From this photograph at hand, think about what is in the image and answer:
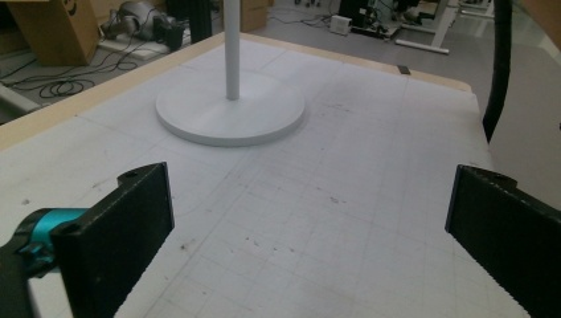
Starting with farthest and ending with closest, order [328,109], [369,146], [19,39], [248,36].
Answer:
[19,39], [248,36], [328,109], [369,146]

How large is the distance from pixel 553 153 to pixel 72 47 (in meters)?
3.013

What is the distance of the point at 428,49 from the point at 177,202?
10.919ft

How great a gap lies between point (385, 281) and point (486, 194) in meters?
0.183

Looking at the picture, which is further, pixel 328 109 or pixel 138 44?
pixel 138 44

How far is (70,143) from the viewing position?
0.323 meters

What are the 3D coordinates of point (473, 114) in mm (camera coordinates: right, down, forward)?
(316, -73, 469)

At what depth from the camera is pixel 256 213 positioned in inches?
10.51

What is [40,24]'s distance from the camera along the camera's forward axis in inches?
68.75

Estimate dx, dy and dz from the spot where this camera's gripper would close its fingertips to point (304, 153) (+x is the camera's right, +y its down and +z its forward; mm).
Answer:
(20, -15, 235)

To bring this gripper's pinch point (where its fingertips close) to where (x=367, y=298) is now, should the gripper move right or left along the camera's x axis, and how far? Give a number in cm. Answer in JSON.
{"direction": "right", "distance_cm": 5.5}

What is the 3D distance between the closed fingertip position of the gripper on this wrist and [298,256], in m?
0.142

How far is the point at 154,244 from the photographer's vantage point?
0.086 metres

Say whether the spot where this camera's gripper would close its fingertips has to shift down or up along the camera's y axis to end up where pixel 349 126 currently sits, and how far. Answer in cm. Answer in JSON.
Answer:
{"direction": "up", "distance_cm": 5.3}

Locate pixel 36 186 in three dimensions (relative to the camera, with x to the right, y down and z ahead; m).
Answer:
(-0.232, 0.026, 0.270)

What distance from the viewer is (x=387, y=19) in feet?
10.586

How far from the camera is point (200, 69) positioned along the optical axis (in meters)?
0.518

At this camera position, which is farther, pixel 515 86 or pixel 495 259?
pixel 515 86

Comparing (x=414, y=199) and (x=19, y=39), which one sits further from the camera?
(x=19, y=39)

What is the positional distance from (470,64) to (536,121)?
999 millimetres

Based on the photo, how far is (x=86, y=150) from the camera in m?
0.316

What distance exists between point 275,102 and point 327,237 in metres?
0.225

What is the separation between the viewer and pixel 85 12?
1.972 meters

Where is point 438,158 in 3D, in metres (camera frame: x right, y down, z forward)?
(0.200, -0.001, 0.362)

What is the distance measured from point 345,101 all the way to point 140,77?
13.41 inches

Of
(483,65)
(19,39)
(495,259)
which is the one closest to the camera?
(495,259)

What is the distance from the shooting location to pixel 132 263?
75 mm
